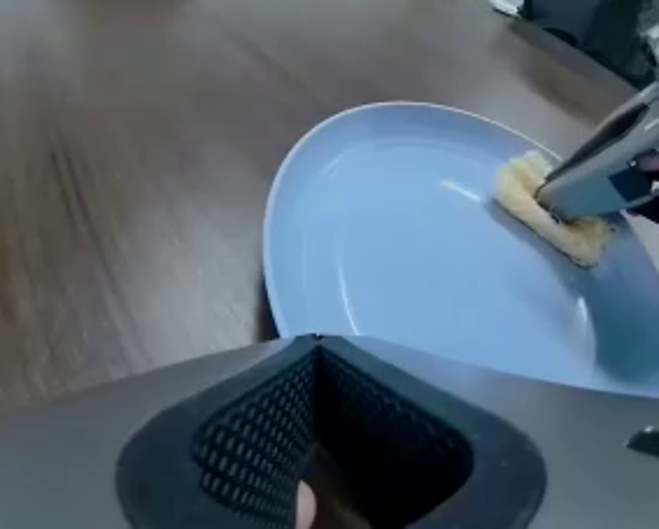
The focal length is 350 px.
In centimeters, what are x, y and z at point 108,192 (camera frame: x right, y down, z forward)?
(-12.4, -3.5, 17.5)

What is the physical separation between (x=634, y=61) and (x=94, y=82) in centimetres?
125.0

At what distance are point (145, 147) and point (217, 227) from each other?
7.9 cm

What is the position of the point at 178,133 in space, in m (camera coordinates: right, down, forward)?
(-0.102, -0.084, 0.212)

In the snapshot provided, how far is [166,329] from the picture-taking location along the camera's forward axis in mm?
149

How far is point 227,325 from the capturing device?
6.21 inches

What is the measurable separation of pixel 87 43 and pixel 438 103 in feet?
1.166

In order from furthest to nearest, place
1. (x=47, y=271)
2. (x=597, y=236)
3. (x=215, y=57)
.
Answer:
(x=215, y=57)
(x=597, y=236)
(x=47, y=271)

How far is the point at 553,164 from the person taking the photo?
244 mm

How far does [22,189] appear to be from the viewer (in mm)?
159

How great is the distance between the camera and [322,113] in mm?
263

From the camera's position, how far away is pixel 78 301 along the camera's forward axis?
5.61 inches

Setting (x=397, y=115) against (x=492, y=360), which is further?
(x=397, y=115)

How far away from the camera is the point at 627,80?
77.2 centimetres

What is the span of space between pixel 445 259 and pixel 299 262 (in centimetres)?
8.6

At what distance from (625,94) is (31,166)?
962 millimetres

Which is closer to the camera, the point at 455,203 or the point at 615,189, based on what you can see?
the point at 615,189

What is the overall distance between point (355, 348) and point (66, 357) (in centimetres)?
11.9

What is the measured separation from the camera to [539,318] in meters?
0.189

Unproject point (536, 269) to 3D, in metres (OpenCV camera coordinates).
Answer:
(0.130, 0.008, 0.210)

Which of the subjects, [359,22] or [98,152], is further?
[359,22]

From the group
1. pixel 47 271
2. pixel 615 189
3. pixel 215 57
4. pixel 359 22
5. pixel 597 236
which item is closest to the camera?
pixel 47 271

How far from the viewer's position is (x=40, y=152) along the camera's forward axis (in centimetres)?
17.4
